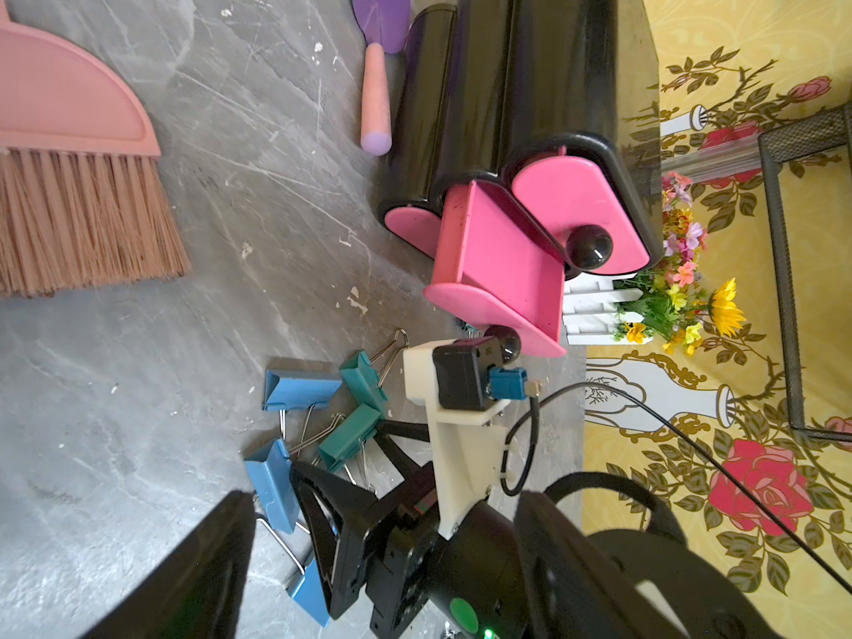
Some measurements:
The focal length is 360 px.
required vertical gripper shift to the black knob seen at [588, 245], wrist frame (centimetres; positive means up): +1.3
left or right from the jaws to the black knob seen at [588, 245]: right
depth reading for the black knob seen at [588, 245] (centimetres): 25.1
